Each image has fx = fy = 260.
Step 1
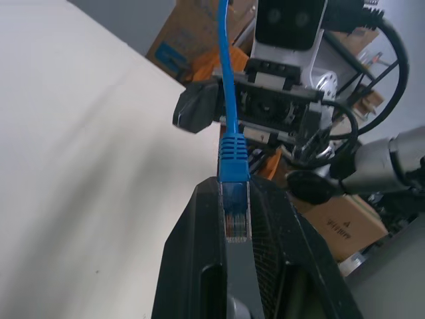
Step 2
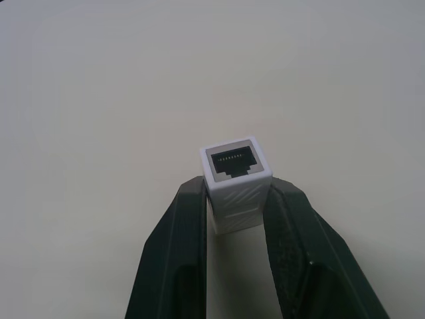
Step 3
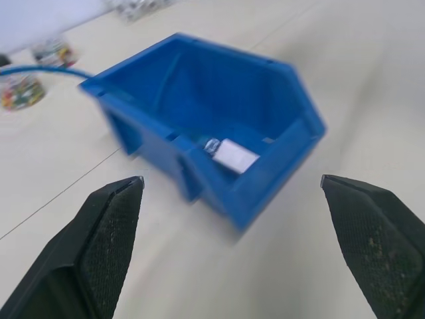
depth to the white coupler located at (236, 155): 233 mm
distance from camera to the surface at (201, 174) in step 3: 162 mm
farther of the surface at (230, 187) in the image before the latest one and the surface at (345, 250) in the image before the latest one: the surface at (230, 187) in the image before the latest one
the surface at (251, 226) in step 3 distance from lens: 208 mm
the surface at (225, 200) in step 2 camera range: 90 mm
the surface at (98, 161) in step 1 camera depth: 289 mm
